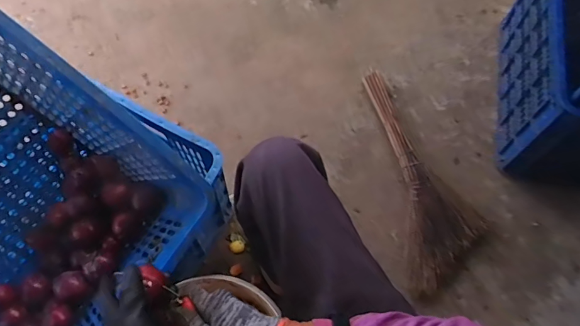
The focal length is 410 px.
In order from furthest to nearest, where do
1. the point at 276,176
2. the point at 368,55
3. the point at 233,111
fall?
the point at 368,55
the point at 233,111
the point at 276,176

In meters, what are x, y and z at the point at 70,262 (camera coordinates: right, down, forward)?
(-0.376, 0.170, 0.706)

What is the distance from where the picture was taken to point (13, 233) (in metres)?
0.722

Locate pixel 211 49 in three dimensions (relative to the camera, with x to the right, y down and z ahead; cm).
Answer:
(-22.2, -32.1, 116.7)

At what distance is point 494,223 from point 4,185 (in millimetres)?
1012

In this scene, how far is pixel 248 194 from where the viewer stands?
0.593 meters

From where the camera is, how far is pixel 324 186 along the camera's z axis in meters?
0.568

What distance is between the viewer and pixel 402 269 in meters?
0.926

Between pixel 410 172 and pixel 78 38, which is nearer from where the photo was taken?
pixel 410 172

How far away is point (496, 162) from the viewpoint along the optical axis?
1.052 m

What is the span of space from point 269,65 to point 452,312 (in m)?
0.781

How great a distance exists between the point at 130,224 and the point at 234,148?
0.400 m

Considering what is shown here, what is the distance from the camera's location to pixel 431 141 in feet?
3.575

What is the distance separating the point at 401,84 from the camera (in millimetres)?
1154

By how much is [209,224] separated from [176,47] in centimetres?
56.2

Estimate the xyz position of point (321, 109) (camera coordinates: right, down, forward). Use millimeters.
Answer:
(84, -141, 1091)

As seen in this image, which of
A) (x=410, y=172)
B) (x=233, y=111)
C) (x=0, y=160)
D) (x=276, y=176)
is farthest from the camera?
(x=233, y=111)

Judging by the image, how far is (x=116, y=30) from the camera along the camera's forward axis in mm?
1212

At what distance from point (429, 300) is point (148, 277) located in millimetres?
660

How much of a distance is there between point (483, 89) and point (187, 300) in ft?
3.326

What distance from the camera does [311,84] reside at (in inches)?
45.61

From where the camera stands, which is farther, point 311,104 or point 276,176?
point 311,104
